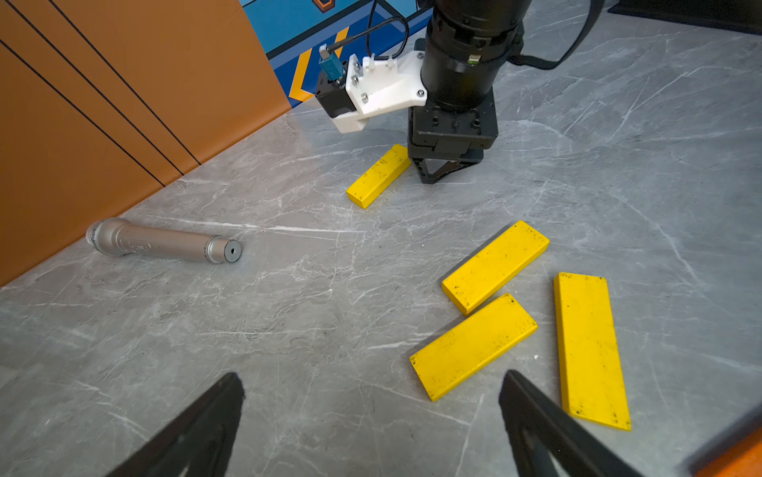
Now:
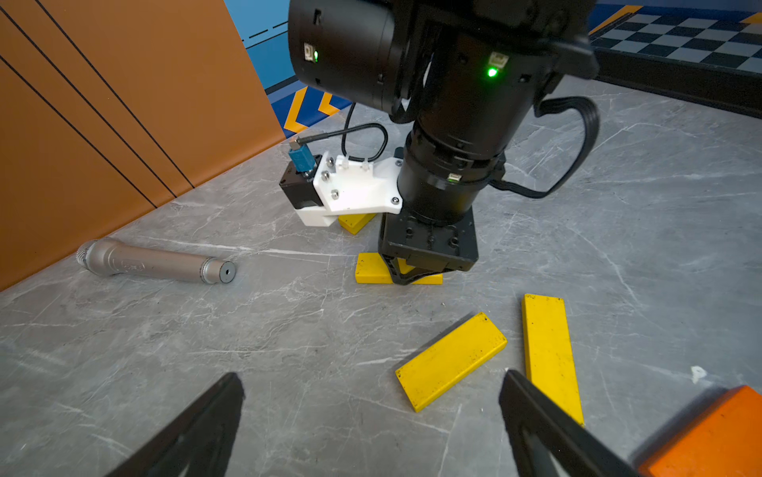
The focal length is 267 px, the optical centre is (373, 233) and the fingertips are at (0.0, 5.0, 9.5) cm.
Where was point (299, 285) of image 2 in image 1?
[307, 263]
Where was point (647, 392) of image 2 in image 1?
[709, 387]
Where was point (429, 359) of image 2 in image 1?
[447, 345]
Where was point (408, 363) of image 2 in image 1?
[424, 348]
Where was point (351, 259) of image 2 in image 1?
[361, 236]
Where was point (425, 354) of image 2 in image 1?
[442, 339]
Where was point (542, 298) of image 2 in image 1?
[580, 277]
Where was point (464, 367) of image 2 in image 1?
[487, 354]
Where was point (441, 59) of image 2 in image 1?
out of view
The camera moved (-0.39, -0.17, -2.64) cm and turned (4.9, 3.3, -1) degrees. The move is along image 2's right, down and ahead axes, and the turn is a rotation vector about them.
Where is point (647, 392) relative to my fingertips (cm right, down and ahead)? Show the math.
In image 1: (709, 387)
Lens distortion: small
Without the rotation = (709, 387) rotated by (-4.9, -3.3, 1) degrees = (685, 413)
Shift in x = 685 - 647 = 38 px
Pixels from centre = 685 - 373 = 312 px
Depth = (focal length * move right - pixels from centre * move ahead) / shift = (267 * (-0.39) - 312 * (-2.64)) / 38 = (-104.13 - (-823.68)) / 38 = 719.55 / 38 = 18.9 cm
Right of the camera: about 19.5 cm
Down from the camera: about 10.6 cm
From the fingertips = (right, down, depth) - fingertips = (19.5, 10.6, 18.9) - (0.0, 5.0, 9.5) = (19.5, 5.6, 9.4) cm
Between the fingers? no
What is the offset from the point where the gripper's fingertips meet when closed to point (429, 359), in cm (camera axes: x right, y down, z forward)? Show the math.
In image 1: (447, 345)
Lens distortion: small, but non-square pixels can throw off triangulation
Estimated depth: about 21.9 cm
Right of the camera: about 4.6 cm
Down from the camera: about 9.7 cm
From the fingertips = (right, down, depth) - fingertips = (4.6, 9.7, 21.9) - (0.0, 5.0, 9.5) = (4.6, 4.7, 12.4) cm
Between the fingers? no
